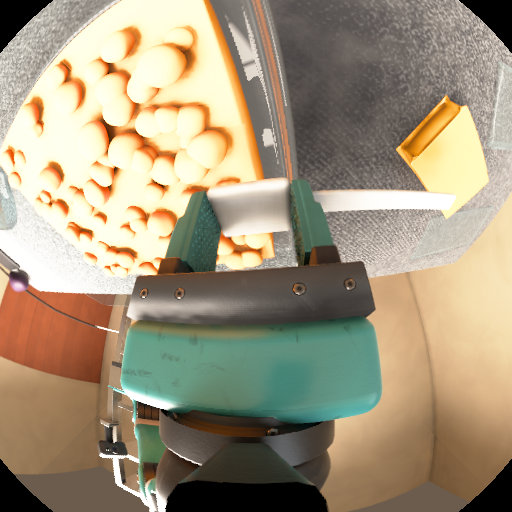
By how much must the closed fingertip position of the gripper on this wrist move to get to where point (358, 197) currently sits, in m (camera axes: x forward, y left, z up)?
(-0.010, -0.072, 0.007)

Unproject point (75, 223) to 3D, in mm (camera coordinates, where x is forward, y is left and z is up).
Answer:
(209, 278, 50)

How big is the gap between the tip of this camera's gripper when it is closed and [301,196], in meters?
0.04

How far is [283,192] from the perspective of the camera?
0.366 feet

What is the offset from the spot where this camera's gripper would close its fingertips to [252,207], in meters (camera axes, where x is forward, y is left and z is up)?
(-0.005, 0.000, -0.002)

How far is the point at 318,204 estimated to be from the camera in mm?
93

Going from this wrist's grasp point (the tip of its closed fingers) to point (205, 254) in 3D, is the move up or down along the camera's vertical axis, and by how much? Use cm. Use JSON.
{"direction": "down", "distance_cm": 3.2}

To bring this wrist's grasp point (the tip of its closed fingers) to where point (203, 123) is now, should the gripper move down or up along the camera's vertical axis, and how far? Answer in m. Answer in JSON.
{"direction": "up", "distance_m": 0.069}

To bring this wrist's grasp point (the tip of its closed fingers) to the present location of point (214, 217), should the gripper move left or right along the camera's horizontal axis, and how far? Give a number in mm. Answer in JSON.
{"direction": "left", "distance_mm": 26}

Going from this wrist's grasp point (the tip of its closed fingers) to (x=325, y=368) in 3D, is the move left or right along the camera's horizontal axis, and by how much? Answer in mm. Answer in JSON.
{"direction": "right", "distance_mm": 22}

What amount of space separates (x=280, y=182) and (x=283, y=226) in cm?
3.7

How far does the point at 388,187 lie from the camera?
21.2cm

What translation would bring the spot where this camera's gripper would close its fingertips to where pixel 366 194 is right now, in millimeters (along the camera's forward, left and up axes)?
(-13, -78, 9)

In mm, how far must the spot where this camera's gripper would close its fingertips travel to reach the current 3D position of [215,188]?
27

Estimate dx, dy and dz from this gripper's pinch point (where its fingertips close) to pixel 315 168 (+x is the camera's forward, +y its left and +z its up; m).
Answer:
(0.072, -0.070, 0.066)

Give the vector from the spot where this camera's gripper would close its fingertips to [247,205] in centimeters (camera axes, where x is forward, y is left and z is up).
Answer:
(-0.7, 0.3, -0.1)

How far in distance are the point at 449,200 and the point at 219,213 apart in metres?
0.19

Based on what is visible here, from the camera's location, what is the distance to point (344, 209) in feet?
0.42

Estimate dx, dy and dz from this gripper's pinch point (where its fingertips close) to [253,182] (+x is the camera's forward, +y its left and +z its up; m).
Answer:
(-0.017, -0.001, 0.011)

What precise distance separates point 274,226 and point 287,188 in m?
0.03
